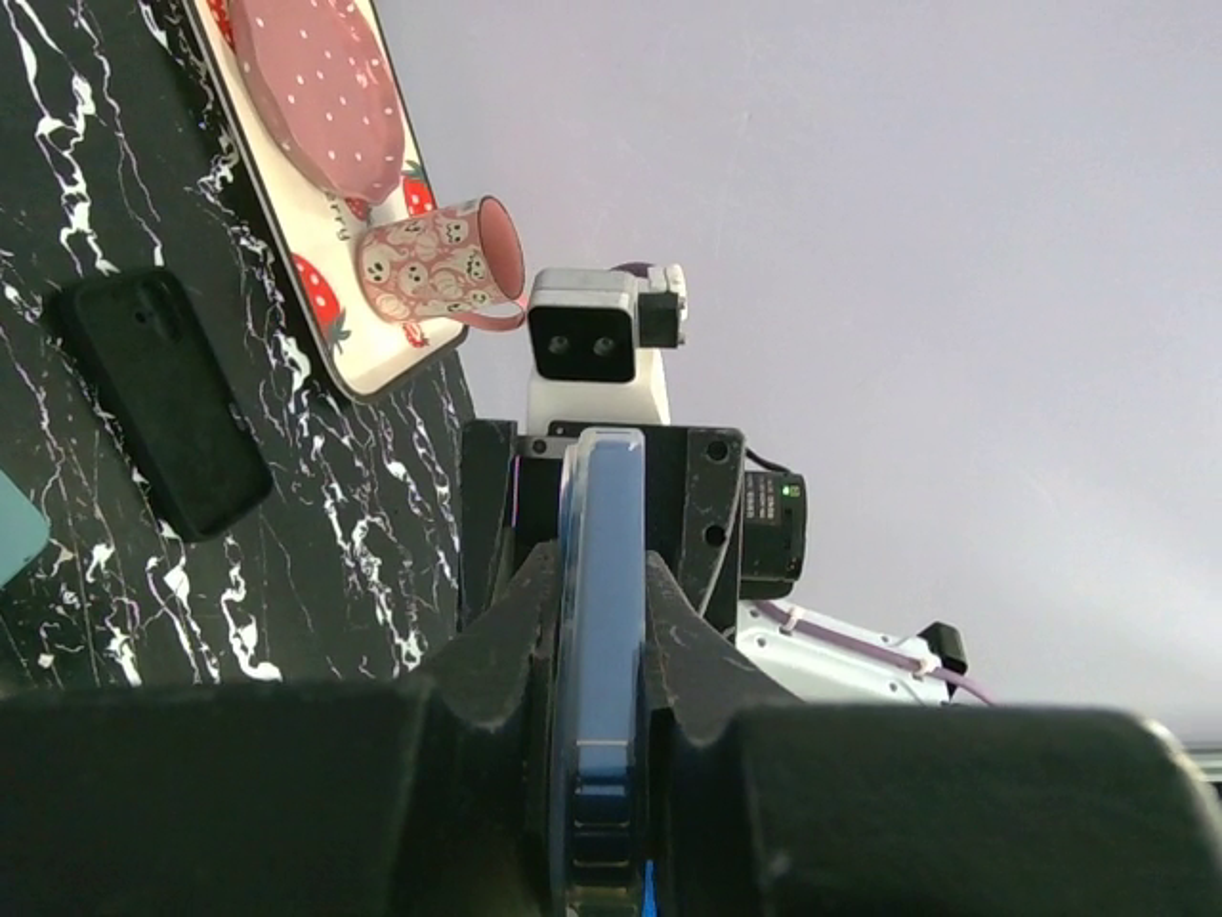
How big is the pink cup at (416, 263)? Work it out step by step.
Real size ~ 13.9 cm
Edges: (358, 263), (524, 263)
Apparent size = 524 - 358 = 166 px
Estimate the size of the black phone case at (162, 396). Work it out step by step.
Real size ~ 15.3 cm
Edges: (107, 278), (225, 528)
Apparent size = sqrt((225 - 107)**2 + (528 - 278)**2) = 276 px
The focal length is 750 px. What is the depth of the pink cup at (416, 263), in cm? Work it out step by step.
Distance from the camera = focal length * real size / apparent size = 750 * 13.9 / 166 = 62.8 cm
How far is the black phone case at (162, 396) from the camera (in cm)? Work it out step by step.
Distance from the camera = focal length * real size / apparent size = 750 * 15.3 / 276 = 41.6 cm
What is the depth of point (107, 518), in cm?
38.0
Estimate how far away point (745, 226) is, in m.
0.75
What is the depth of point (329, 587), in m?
0.54
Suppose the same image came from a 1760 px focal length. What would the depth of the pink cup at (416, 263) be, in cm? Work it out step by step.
Distance from the camera = focal length * real size / apparent size = 1760 * 13.9 / 166 = 147.4 cm
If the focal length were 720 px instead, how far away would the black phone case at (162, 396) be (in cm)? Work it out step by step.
Distance from the camera = focal length * real size / apparent size = 720 * 15.3 / 276 = 39.9 cm
